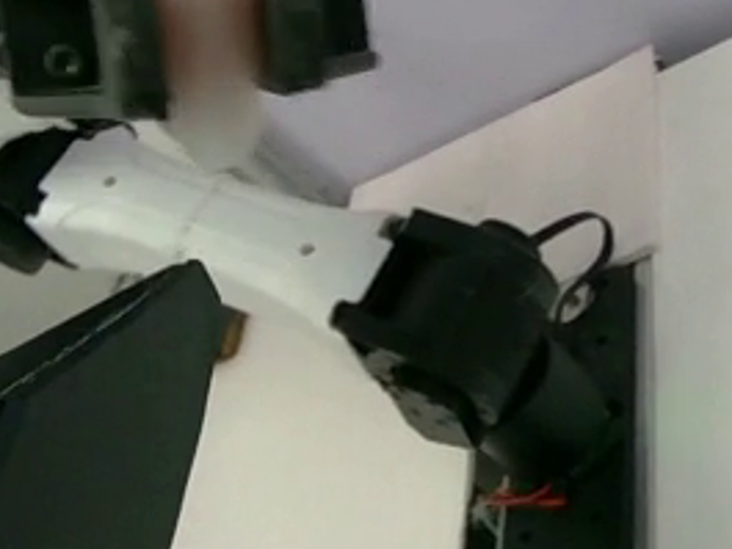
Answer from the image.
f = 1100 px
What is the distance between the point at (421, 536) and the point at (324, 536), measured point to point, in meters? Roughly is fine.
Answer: ~0.08 meters
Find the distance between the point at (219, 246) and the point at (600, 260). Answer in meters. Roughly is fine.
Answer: ~0.22 meters
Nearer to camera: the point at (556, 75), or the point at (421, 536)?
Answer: the point at (421, 536)
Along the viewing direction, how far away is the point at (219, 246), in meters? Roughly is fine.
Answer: ~0.52 meters
